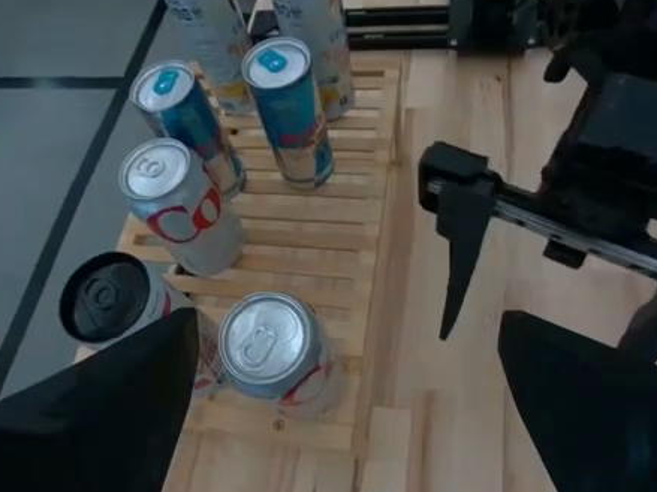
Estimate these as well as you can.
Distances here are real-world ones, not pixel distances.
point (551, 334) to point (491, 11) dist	28.2 inches
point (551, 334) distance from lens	3.6 inches
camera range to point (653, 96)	8.0 inches
